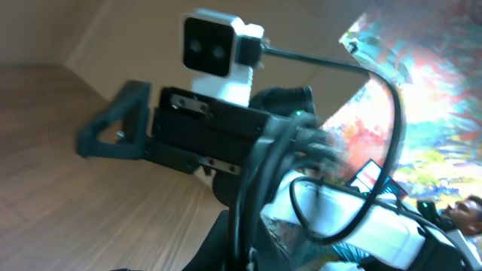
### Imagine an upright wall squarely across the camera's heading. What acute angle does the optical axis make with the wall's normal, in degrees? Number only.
16

